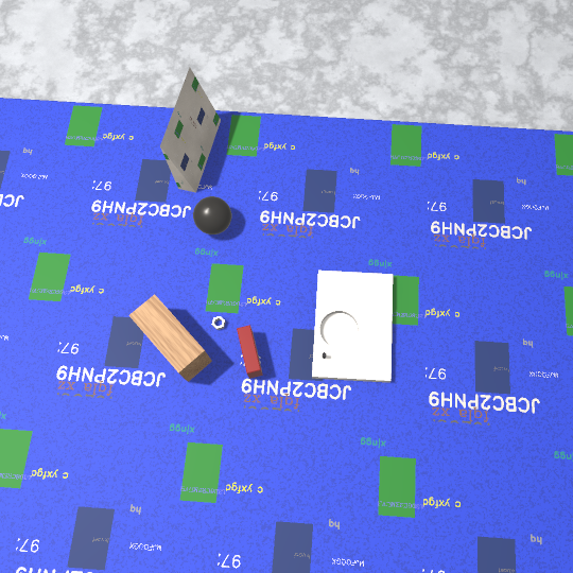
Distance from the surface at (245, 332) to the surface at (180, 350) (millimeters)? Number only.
70
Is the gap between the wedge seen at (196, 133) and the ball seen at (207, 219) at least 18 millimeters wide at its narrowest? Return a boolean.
True
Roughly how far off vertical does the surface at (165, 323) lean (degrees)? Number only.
90
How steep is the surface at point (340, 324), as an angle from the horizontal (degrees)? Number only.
0
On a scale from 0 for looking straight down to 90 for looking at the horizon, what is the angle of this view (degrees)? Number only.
20
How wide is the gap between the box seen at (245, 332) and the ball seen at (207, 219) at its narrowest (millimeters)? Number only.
117
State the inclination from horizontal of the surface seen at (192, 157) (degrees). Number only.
77
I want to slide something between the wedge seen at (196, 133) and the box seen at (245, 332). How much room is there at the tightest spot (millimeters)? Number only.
185
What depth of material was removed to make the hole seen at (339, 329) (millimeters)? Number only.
8
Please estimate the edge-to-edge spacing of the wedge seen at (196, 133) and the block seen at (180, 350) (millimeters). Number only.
146
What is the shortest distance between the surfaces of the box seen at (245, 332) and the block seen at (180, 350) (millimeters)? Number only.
35
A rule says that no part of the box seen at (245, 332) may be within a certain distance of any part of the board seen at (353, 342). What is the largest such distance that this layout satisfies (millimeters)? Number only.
53
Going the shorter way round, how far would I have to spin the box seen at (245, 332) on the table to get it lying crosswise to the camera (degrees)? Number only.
76
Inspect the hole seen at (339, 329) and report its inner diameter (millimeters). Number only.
42
